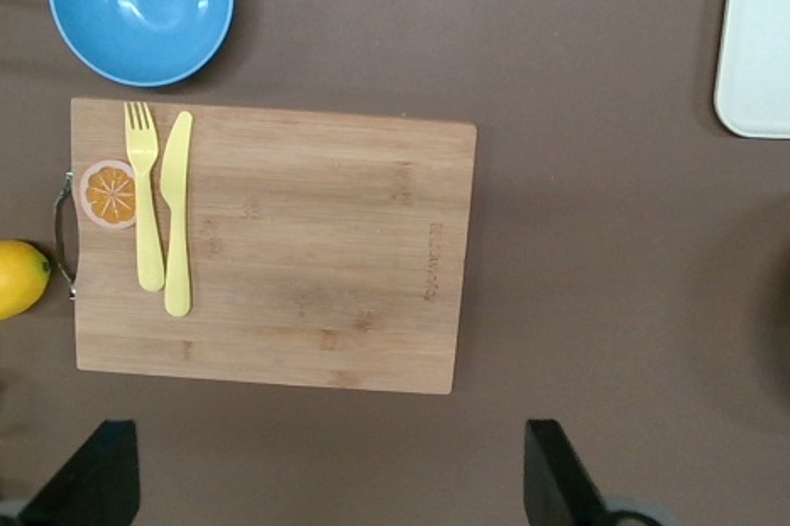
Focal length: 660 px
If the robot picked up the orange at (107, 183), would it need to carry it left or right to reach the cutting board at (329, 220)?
Right.

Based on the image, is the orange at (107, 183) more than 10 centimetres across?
No.

